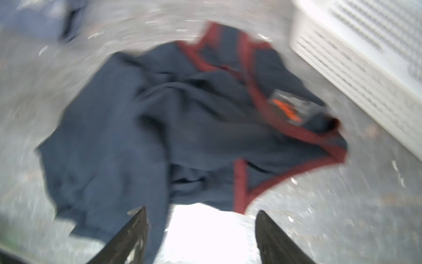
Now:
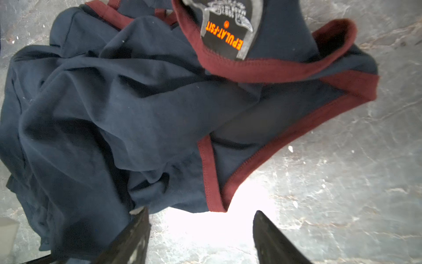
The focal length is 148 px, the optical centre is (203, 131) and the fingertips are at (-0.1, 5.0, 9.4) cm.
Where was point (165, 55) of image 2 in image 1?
[228, 96]
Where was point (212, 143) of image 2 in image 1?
[246, 163]
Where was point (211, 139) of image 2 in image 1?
[245, 161]
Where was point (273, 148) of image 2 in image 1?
[282, 177]
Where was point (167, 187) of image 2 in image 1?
[206, 186]
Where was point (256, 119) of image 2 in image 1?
[276, 155]
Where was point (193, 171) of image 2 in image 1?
[227, 179]
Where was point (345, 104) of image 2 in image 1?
[327, 161]
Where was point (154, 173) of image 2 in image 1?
[196, 174]
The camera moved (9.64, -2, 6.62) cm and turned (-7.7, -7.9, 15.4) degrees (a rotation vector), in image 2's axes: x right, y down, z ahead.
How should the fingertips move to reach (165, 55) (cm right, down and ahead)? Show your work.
Match in image 1: (228, 96)
Lens distortion: small
Corrected for the turn = (228, 96) rotated by (7.7, 7.9, -15.4) degrees = (237, 64)
Shift in x = 237 - 165 = 72 px
Pixels from centre = 237 - 203 = 34 px
Depth = (focal length * move right - pixels from centre * move ahead) / shift = (148 * 9.64 - 34 * 6.62) / 72 = (1426.72 - 225.08) / 72 = 1201.64 / 72 = 16.7 cm
Right of the camera ~ -4.3 cm
Down from the camera ~ -8.1 cm
Offset = (right, down, depth) - fingertips = (-4.3, -8.1, 16.7) - (-0.1, 5.0, 9.4) = (-4.2, -13.1, 7.3) cm
Would closing now pinch that exact spot? no
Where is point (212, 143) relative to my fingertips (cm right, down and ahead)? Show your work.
Match in image 1: (246, 163)
Lens distortion: small
Corrected for the turn = (246, 163) rotated by (7.7, 7.9, -15.4) degrees = (273, 128)
Shift in x = 273 - 212 = 61 px
Pixels from centre = 273 - 203 = 70 px
Depth = (focal length * move right - pixels from centre * move ahead) / shift = (148 * 9.64 - 70 * 6.62) / 61 = (1426.72 - 463.4) / 61 = 963.32 / 61 = 15.8 cm
Right of the camera = (x - centre x) * depth / focal length = (212 - 203) * 15.8 / 148 = 1.0 cm
Down from the camera = (y - centre y) * depth / focal length = (143 - 131) * 15.8 / 148 = 1.3 cm
Offset = (right, down, depth) - fingertips = (1.0, 1.3, 15.8) - (-0.1, 5.0, 9.4) = (1.1, -3.7, 6.4) cm
Would closing now pinch that exact spot? no
